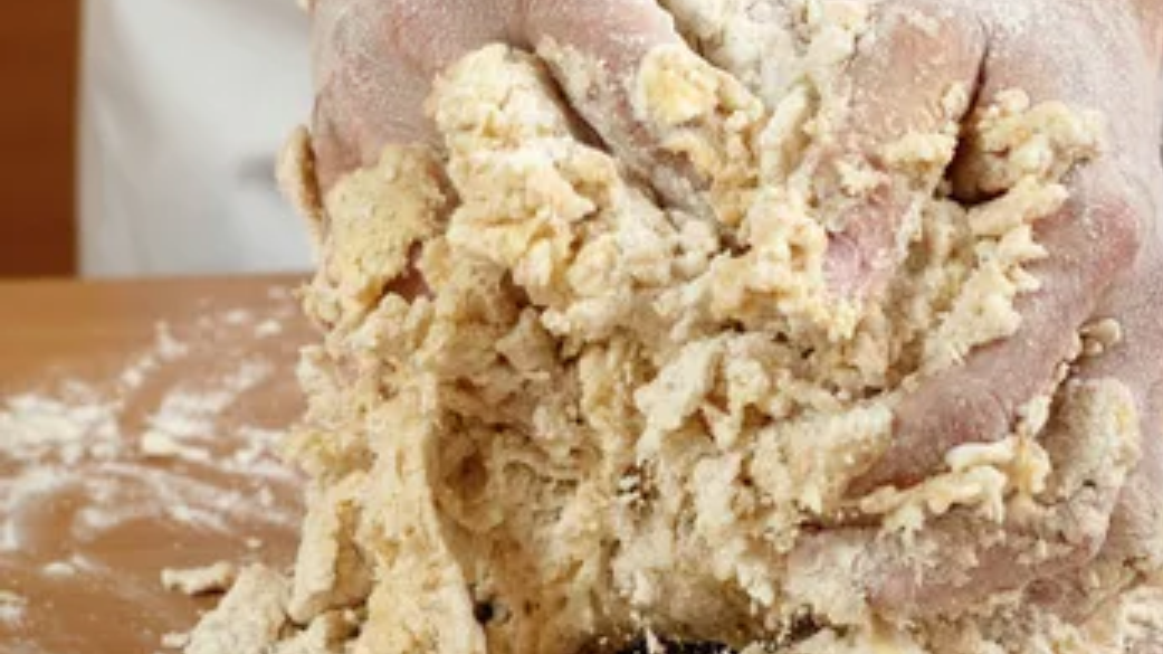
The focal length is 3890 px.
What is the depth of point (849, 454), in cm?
93.9
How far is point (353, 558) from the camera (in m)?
1.035
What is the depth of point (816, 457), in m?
0.944
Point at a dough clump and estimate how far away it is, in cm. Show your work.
Pixel: (665, 384)
Edge pixels: (189, 645), (1100, 135)
Span in pixels = √((1100 − 189)² + (645 − 135)²) = 1044 px
Physical span ≈ 26.0 cm
Distance from the camera = focal length × physical span / span in pixels = 3890 × 26.0 / 1044 = 96.9 cm
